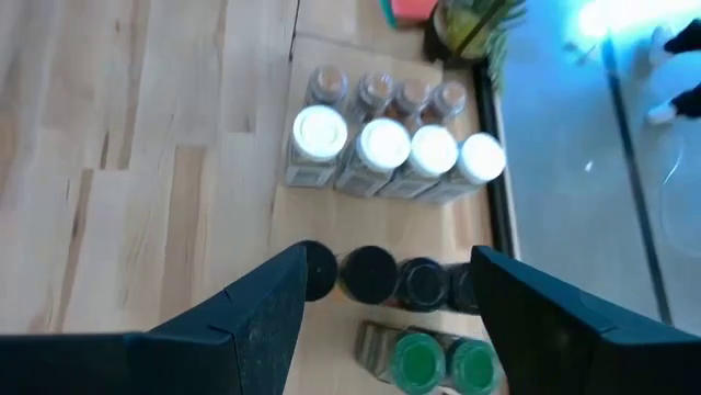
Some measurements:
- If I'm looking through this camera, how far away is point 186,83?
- 42.4 centimeters.
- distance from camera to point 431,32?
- 49.0 centimeters.
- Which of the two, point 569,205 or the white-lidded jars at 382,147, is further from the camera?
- Point 569,205.
